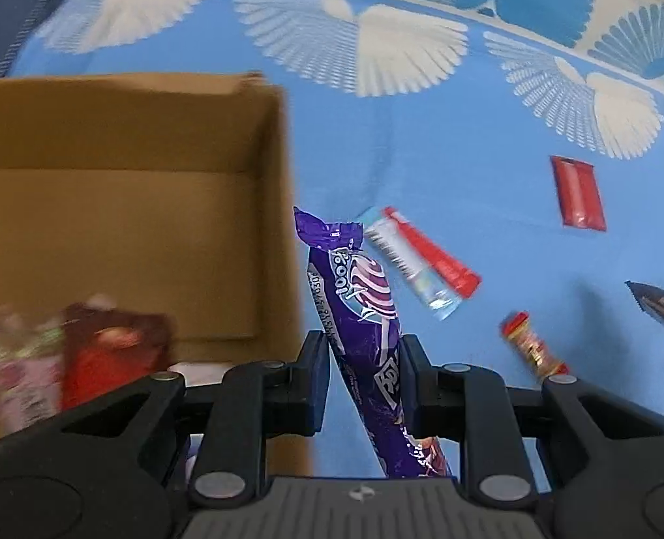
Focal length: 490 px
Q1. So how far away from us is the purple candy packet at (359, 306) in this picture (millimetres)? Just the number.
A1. 143

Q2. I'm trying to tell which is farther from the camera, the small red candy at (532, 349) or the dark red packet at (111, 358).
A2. small red candy

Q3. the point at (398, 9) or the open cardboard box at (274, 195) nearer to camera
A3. open cardboard box at (274, 195)

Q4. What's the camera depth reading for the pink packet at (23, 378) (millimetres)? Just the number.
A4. 265

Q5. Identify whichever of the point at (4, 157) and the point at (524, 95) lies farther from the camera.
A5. point at (524, 95)

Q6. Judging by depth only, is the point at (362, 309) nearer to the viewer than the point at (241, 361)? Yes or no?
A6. Yes

